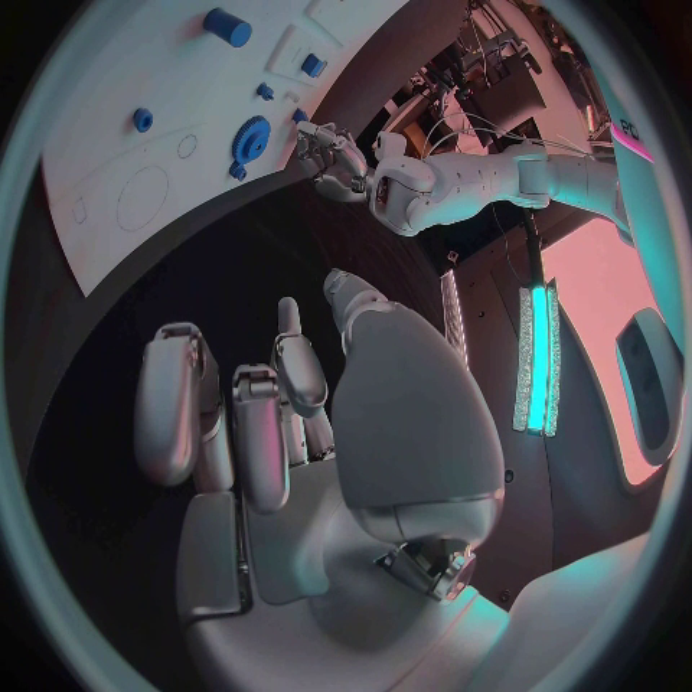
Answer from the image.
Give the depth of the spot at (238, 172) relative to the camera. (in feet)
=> 0.7ft
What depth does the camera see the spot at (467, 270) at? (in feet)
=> 7.8ft
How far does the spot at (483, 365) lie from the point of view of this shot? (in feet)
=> 5.0ft
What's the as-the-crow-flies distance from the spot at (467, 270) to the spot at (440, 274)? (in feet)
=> 1.6ft
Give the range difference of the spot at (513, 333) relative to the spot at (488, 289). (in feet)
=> -1.7ft
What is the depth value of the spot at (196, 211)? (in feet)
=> 0.7ft
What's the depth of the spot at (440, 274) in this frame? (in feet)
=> 9.2ft
